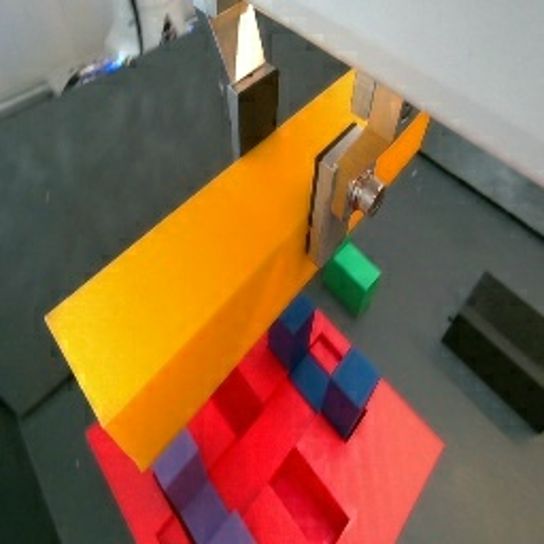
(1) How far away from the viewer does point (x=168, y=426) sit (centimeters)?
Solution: Roughly 12.6 centimeters
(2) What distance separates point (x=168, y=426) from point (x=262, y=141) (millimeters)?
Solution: Roughly 106 millimeters
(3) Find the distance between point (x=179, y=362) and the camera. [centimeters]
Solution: Roughly 11.2 centimeters
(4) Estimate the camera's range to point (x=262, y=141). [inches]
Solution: Roughly 6.5 inches
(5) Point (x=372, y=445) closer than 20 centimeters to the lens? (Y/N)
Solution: N
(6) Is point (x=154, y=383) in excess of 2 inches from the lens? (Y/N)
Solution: Y
